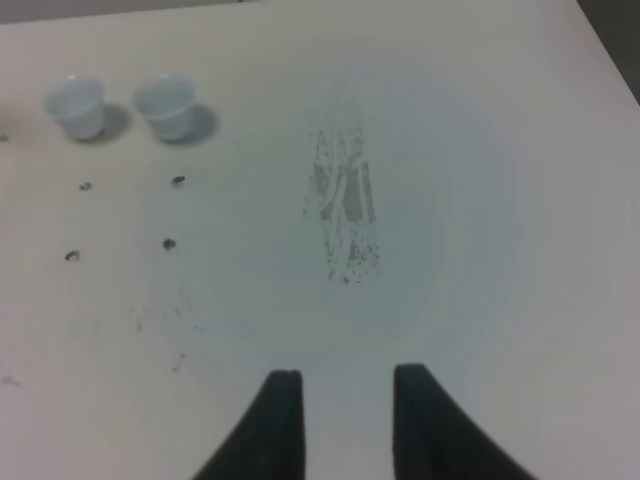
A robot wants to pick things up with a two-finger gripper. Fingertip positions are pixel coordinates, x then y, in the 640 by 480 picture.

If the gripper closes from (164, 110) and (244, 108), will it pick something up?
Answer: No

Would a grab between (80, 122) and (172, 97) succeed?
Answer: No

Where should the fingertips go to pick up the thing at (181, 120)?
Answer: [[128, 132], [213, 111]]

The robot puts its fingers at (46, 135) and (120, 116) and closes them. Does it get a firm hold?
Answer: Yes

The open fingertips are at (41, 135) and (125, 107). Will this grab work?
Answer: Yes

